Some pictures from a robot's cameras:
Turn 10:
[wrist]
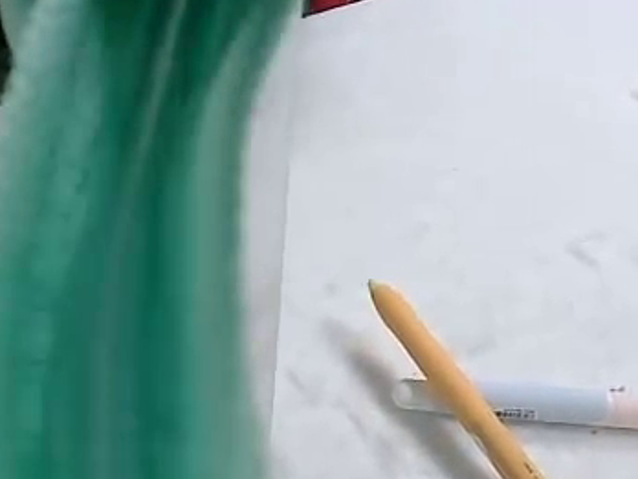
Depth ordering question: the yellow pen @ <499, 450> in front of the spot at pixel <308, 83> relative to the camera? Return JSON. {"answer": true}
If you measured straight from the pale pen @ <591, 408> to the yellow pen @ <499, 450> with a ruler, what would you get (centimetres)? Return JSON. {"answer_cm": 3.9}
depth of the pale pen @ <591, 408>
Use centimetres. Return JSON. {"answer_cm": 28.7}
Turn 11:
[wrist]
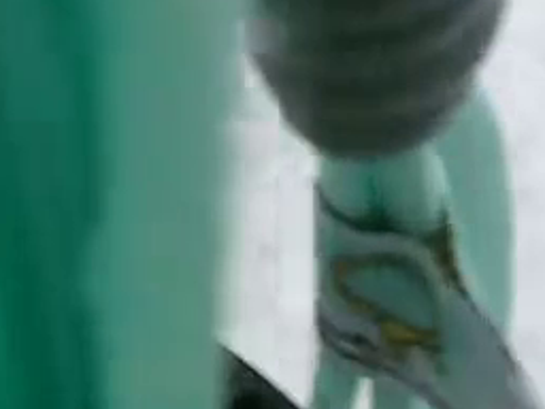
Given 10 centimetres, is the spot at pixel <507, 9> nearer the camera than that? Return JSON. {"answer": false}
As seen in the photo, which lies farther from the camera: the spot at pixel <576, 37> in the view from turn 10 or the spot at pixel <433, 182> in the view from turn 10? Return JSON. {"answer": "spot at pixel <576, 37> in the view from turn 10"}
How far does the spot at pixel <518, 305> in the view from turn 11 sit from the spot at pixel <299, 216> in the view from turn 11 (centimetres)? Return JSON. {"answer_cm": 5.5}
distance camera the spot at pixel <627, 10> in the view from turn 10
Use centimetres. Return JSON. {"answer_cm": 50.7}
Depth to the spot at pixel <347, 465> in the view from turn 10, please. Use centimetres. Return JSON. {"answer_cm": 27.6}
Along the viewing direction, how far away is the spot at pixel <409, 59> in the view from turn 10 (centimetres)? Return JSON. {"answer_cm": 46.9}
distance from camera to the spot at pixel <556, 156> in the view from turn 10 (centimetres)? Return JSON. {"answer_cm": 40.4}
